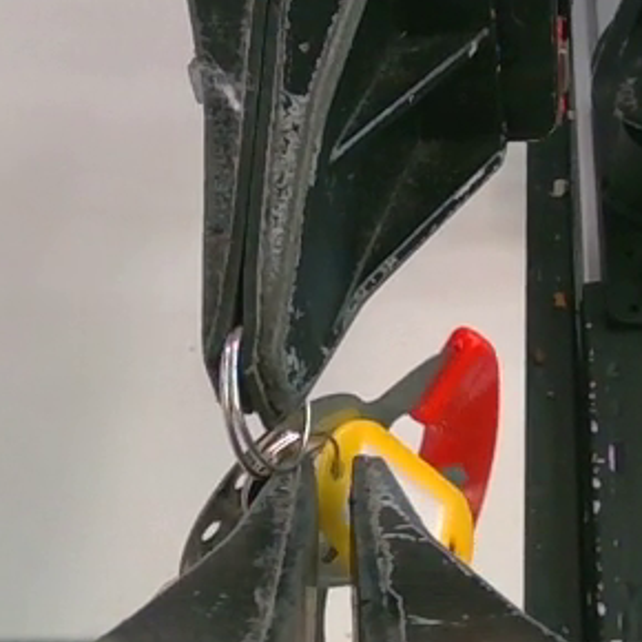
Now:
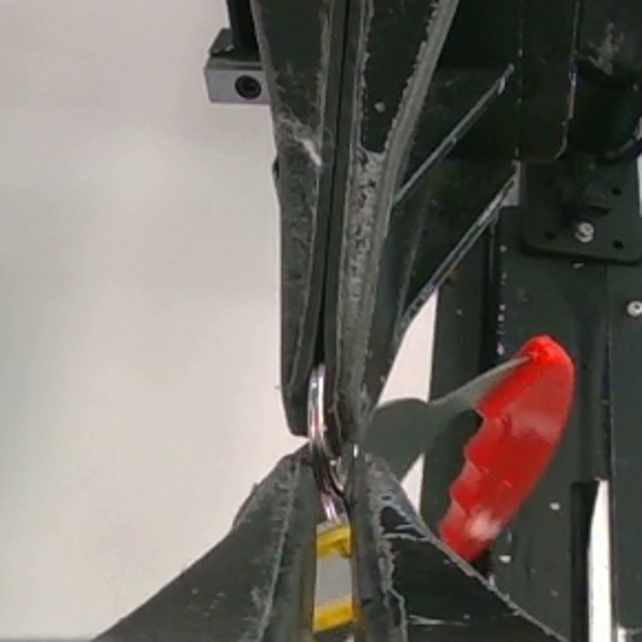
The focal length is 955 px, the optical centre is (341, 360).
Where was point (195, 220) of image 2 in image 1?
hidden
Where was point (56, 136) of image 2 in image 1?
[148, 260]
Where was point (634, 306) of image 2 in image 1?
out of view
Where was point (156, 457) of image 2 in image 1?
hidden
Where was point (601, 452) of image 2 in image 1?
out of view
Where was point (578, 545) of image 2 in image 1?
out of view
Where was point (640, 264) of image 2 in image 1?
out of view
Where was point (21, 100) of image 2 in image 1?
[115, 231]
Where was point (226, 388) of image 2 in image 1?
hidden
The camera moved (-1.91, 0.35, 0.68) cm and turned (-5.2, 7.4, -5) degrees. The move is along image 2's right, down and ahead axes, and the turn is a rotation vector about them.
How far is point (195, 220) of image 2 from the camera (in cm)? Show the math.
In image 1: hidden, so can't triangulate
Depth ≈ 54.1 cm
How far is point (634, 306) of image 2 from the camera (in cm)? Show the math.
In image 1: out of view, so can't triangulate
Depth ≈ 52.9 cm
